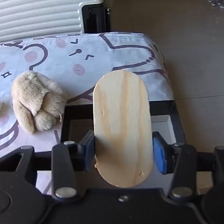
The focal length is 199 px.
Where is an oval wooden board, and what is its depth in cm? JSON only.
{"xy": [123, 128], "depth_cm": 13.2}
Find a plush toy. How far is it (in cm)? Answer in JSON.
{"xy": [38, 100], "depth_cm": 36.0}
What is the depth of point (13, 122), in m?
0.397
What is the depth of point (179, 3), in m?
1.225
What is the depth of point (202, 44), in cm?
89.8
